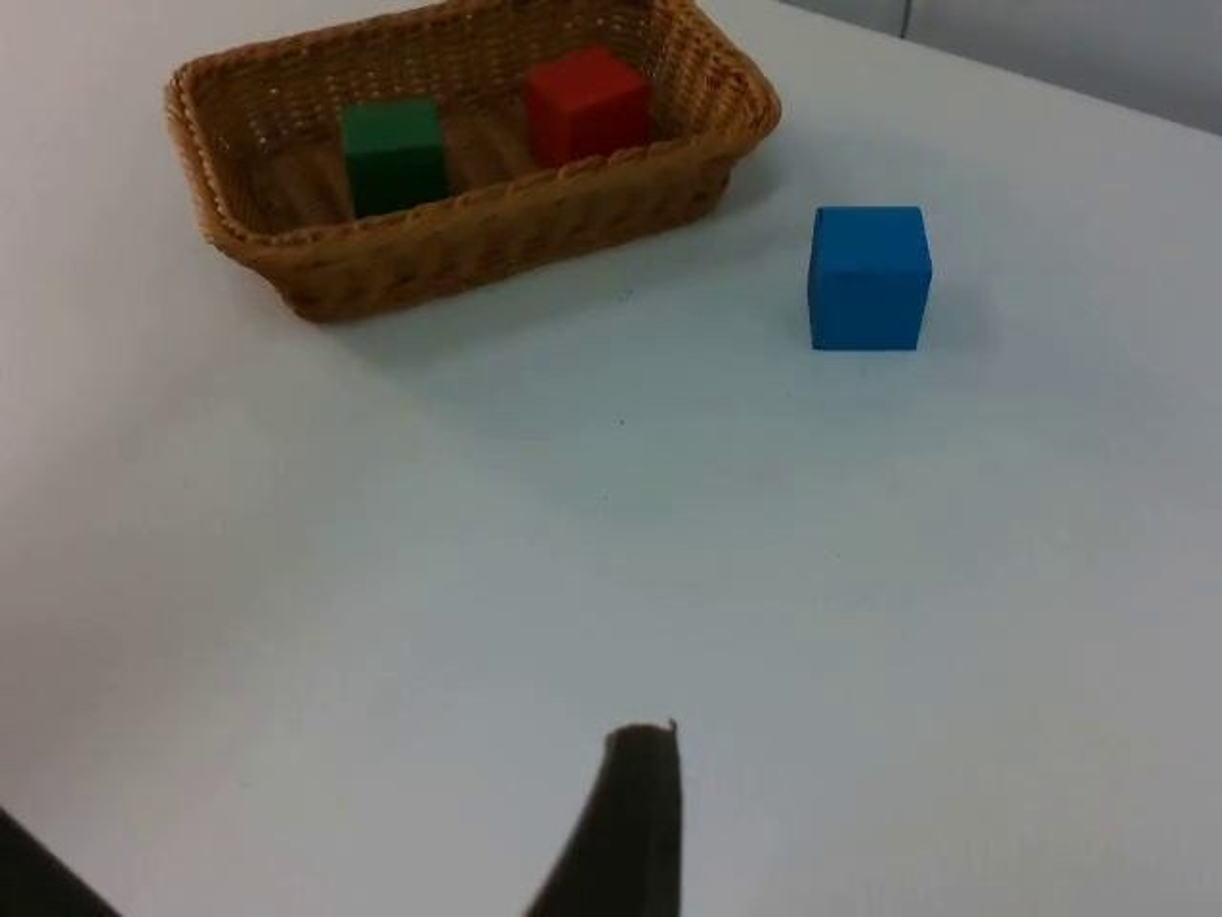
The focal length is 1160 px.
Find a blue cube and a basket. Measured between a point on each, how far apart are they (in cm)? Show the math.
Blue cube: at (871, 266), depth ≈ 52.8 cm
Basket: at (252, 113), depth ≈ 65.1 cm
Difference across the image ≈ 33.4 cm
Depth difference = 65.1 − 52.8 = 12.3 cm
Distance = √(difference across the image² + depth difference²) = √(33.4² + 12.3²) = 35.6 cm
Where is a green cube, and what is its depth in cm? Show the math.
Position in the image: (392, 138)
Opposite edges: (345, 162), (444, 148)
Apparent span = √((444 − 345)² + (162 − 148)²) = 100 px
Real span ≈ 4.8 cm
Depth = focal length × real span / apparent span = 1160 × 4.8 / 100 = 55.7 cm
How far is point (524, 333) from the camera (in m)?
0.580
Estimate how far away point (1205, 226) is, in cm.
61.8
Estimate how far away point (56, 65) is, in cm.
76.3
